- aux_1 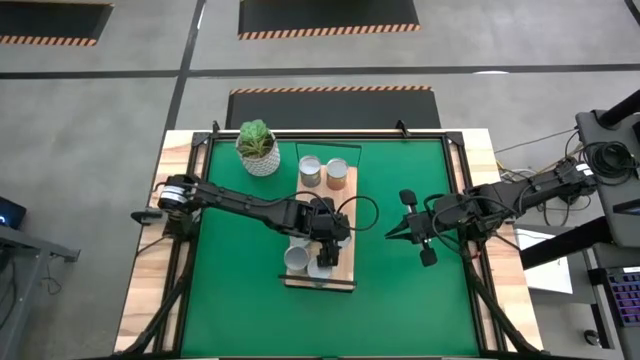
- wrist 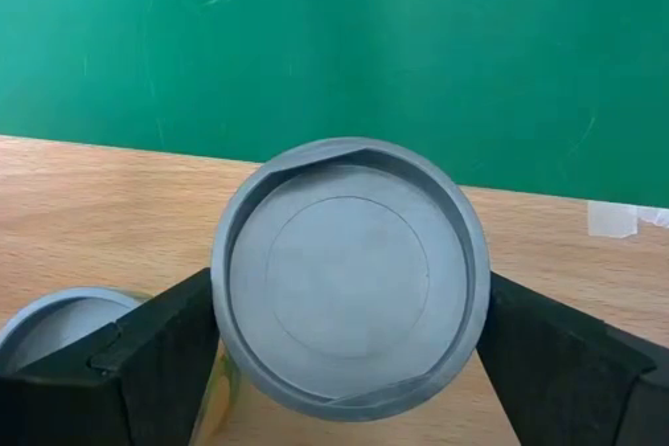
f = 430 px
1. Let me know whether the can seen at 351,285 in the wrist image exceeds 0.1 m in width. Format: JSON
{"answer": false}
